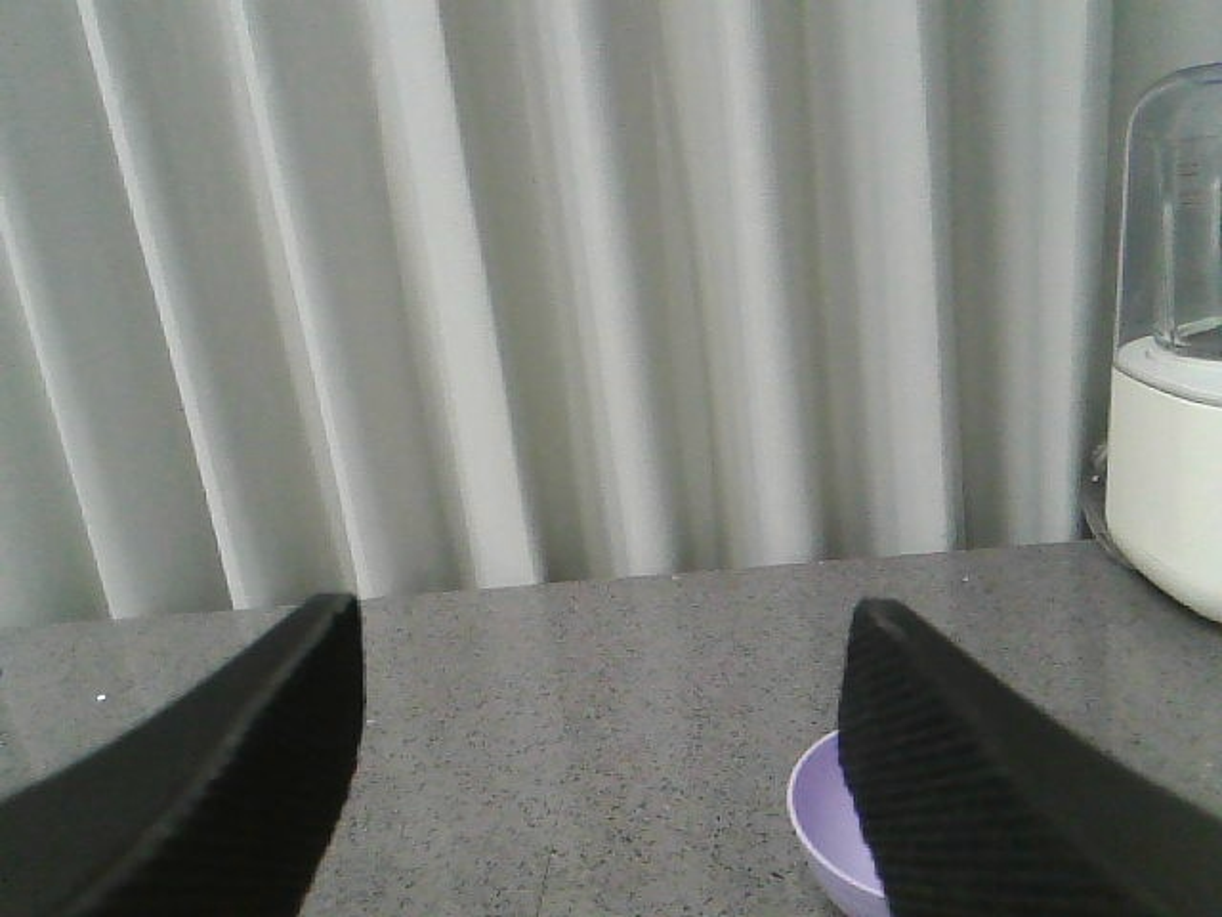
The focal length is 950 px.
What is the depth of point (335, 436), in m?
0.85
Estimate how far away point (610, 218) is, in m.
0.76
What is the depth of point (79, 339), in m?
0.85
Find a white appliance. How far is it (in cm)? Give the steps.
Pixel: (1165, 438)
Endpoints: (1163, 81), (1163, 589)
Size in the image = 589 - 81 = 508 px
Real size ≈ 34.8 cm
Depth = focal length * real size / size in the image = 950 * 34.8 / 508 = 65.1 cm
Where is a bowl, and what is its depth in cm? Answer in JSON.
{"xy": [821, 810], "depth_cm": 48.5}
